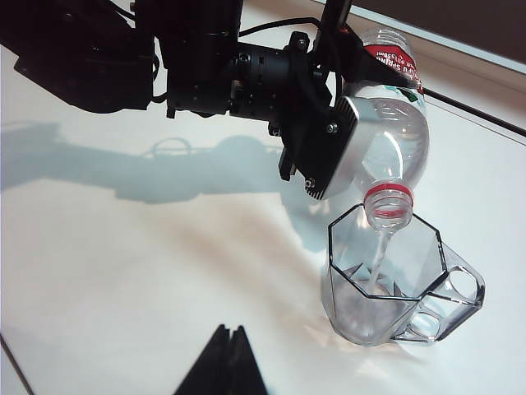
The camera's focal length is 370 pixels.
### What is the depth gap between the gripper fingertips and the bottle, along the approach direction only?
Around 17 centimeters to go.

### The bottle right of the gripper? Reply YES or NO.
YES

